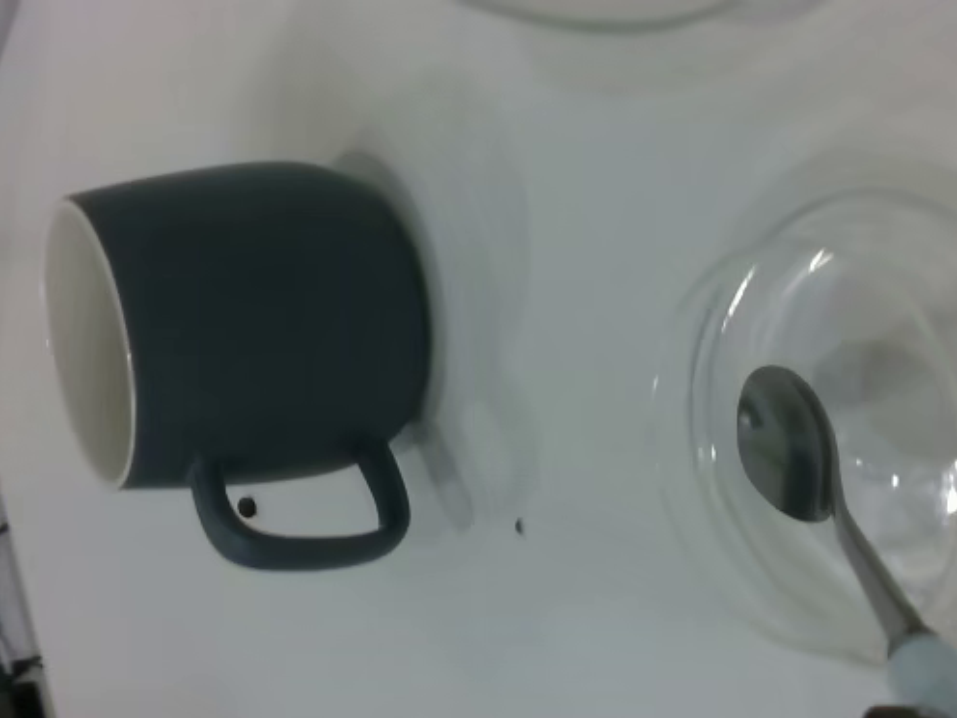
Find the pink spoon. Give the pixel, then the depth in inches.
Not visible
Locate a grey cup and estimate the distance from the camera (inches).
(x=244, y=321), 12.0in
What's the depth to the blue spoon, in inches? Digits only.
8.9
